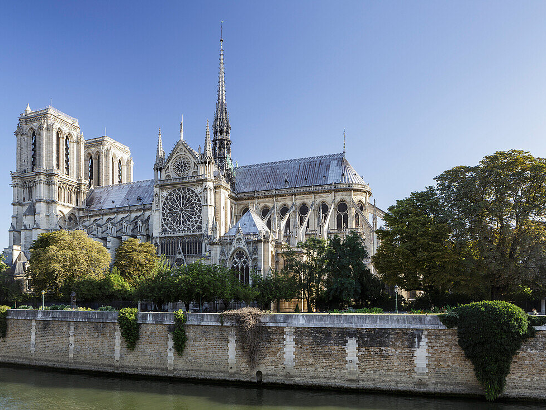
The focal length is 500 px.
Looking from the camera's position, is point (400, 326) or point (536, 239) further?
point (536, 239)

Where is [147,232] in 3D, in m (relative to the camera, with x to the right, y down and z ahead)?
(-15.03, 3.34, 59.14)

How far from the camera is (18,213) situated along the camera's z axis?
6851 centimetres

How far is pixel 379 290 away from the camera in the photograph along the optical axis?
119ft

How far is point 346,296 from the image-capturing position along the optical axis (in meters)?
34.3

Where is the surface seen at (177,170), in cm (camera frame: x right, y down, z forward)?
(-1093, -392, 5701)

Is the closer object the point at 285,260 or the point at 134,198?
the point at 285,260

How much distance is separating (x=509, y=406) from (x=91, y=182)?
7061cm

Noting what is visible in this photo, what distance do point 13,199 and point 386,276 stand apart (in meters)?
56.3

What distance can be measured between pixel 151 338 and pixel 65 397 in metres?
5.46

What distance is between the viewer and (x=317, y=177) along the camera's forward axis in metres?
59.0

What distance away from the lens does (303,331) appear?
25073mm

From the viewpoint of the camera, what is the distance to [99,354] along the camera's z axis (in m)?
29.4

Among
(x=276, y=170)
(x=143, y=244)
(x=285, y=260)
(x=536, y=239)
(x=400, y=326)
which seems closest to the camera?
(x=400, y=326)

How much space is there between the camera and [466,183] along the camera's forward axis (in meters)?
30.4

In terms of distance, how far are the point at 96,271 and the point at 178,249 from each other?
1236 cm

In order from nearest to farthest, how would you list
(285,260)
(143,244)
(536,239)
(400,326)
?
1. (400,326)
2. (536,239)
3. (285,260)
4. (143,244)

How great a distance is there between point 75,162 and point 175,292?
47.4 metres

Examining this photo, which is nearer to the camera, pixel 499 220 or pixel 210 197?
pixel 499 220

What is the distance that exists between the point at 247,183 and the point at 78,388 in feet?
128

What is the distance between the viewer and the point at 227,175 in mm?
62822

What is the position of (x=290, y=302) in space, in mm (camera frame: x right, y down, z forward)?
(1356, 7634, 39104)

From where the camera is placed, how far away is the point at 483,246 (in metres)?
29.0
